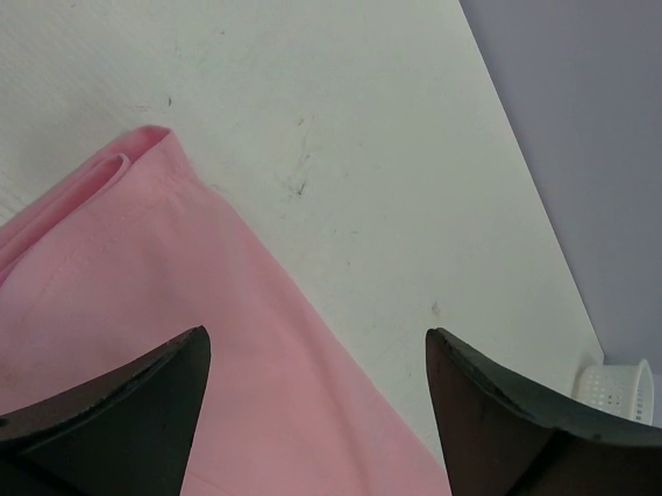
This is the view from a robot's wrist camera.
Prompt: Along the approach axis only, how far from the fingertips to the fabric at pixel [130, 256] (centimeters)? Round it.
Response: 7

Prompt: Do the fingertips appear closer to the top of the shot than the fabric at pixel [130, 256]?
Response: no

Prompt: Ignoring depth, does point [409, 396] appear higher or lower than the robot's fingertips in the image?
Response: lower

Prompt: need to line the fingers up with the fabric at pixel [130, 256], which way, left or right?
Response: left

